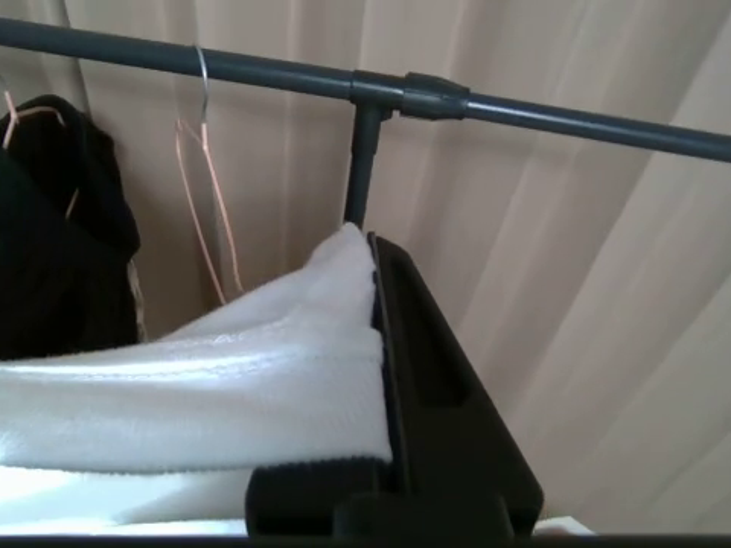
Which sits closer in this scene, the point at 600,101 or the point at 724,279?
the point at 600,101

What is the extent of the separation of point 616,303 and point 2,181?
86.2 cm

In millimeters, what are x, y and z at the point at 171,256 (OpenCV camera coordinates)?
(-372, -33, 925)

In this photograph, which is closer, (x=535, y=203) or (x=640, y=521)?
(x=535, y=203)

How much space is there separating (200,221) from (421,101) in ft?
1.866

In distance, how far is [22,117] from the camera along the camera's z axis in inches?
18.87

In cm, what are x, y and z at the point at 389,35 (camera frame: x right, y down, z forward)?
(3.0, -30.1, 62.8)

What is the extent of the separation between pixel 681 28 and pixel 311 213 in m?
0.533

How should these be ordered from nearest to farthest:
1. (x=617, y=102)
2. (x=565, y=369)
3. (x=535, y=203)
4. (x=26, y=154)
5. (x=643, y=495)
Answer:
(x=26, y=154) < (x=617, y=102) < (x=535, y=203) < (x=565, y=369) < (x=643, y=495)

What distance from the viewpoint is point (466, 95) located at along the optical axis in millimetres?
388

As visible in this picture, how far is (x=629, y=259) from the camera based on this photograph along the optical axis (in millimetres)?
780

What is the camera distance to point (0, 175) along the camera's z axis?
17.74 inches

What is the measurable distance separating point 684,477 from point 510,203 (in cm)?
77.6

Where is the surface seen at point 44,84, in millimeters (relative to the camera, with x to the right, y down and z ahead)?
(-481, -285, 701)

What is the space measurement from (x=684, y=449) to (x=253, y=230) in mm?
950

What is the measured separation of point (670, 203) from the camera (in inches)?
28.06

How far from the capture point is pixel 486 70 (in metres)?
0.655

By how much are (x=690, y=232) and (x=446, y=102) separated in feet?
1.748

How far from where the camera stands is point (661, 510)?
119.9 cm

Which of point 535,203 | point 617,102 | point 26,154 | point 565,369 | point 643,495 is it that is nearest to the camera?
point 26,154

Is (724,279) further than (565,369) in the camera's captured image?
No

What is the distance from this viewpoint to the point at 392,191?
0.768 meters

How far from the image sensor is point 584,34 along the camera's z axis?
599 millimetres
